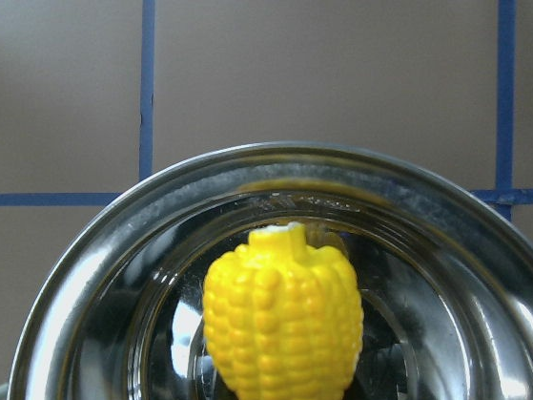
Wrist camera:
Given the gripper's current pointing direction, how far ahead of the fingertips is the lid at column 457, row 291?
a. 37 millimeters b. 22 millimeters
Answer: a
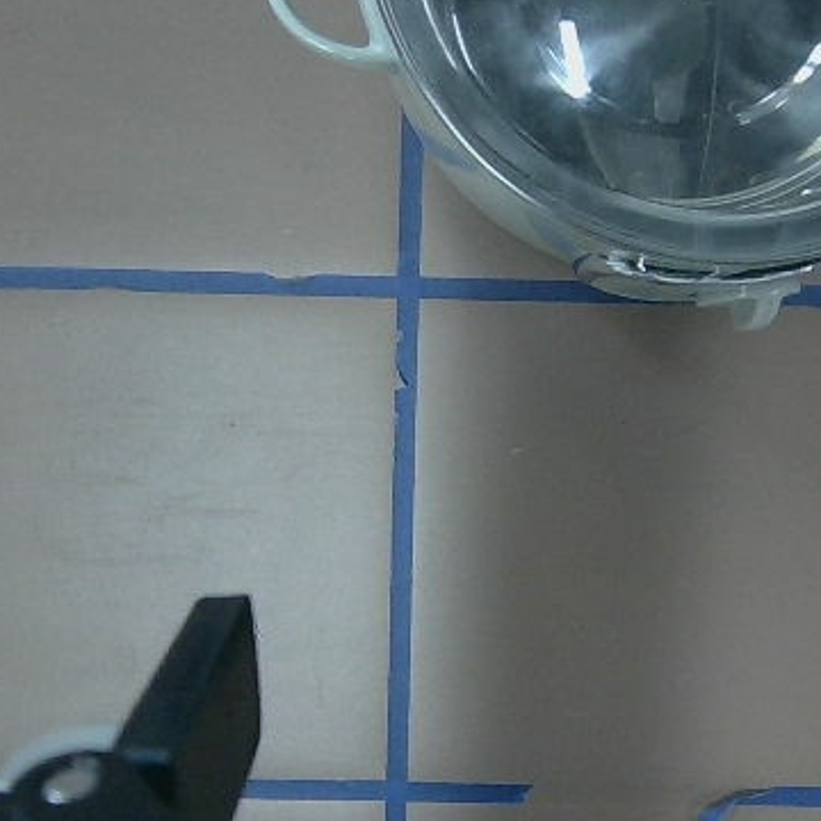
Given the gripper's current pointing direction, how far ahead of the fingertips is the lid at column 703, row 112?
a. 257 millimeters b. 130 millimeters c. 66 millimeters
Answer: a
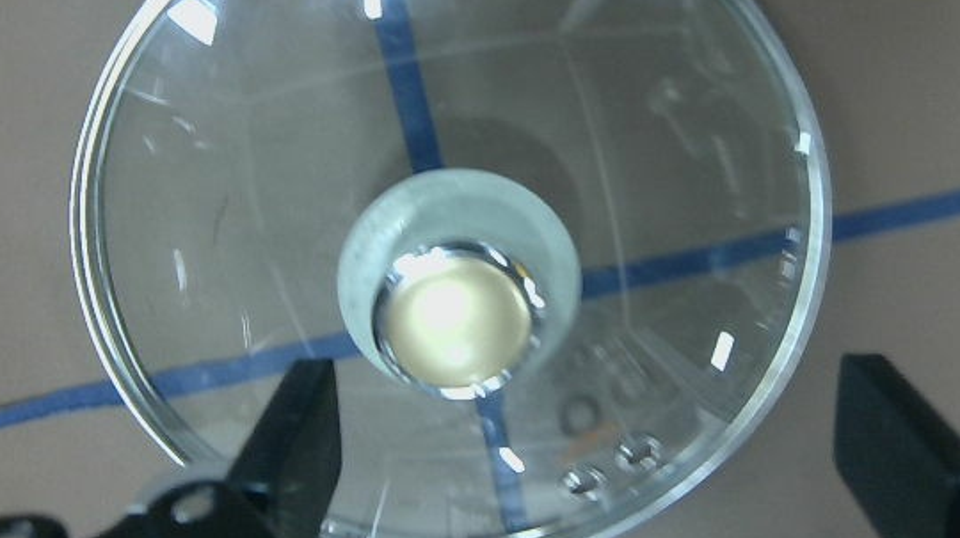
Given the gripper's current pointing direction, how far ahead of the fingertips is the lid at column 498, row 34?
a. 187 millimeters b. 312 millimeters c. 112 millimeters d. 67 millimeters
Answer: c
